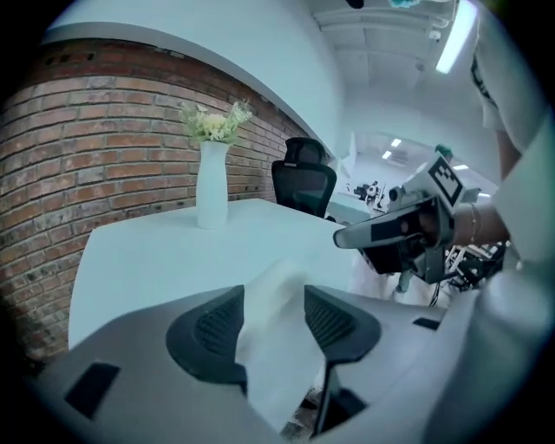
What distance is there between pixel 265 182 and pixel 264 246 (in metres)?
0.84

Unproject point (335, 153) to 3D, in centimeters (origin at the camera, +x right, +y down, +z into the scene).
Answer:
(107.2, -128.9, 218.4)

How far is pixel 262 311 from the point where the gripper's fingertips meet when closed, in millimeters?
85

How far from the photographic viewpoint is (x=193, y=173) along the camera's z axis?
1.848ft

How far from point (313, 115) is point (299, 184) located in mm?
909

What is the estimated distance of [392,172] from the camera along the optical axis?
3549 millimetres

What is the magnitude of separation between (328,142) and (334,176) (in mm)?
1459

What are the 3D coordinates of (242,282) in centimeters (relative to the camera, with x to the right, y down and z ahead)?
(-6.0, 10.3, 20.5)

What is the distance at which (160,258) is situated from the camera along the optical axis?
20.6cm

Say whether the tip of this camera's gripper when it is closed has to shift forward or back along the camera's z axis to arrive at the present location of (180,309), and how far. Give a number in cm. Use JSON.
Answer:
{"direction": "back", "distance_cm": 5.1}

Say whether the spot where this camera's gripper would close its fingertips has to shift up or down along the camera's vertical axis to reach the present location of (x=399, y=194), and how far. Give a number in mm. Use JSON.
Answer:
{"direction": "up", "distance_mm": 92}

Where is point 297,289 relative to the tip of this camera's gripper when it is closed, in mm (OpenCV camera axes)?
(25, 59, 92)

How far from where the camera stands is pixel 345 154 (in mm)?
2265

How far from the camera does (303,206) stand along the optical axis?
85.9 cm

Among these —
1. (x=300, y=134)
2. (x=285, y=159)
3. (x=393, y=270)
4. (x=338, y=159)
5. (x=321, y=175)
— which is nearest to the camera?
(x=393, y=270)

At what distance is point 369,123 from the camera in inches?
70.94

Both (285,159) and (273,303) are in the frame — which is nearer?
(273,303)

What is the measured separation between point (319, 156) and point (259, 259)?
0.68 meters

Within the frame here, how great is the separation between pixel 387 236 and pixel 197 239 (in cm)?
36.3

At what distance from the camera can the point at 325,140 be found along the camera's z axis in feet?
5.13

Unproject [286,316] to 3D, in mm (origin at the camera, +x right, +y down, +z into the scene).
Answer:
(12, 128, 155)

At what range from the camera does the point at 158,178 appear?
0.43 m

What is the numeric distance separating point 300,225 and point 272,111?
93.2 cm

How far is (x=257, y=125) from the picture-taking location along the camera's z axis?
77.4 centimetres

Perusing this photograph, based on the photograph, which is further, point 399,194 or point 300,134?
point 300,134

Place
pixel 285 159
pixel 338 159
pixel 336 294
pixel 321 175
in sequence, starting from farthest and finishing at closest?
1. pixel 338 159
2. pixel 285 159
3. pixel 321 175
4. pixel 336 294

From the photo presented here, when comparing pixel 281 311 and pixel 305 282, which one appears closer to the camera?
pixel 281 311
